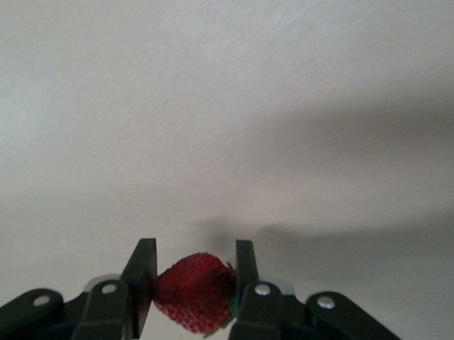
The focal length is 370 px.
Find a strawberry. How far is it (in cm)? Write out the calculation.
Position in the image: (195, 292)
Endpoints: (178, 323), (220, 260)
Size in the image = √((220 − 178)² + (323 − 260)²) = 76 px
Actual size ≈ 2.9 cm
Distance from the camera = focal length × actual size / size in the image = 370 × 2.9 / 76 = 14.1 cm
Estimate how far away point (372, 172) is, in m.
0.159
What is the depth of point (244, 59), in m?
0.170
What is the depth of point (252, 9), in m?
0.165
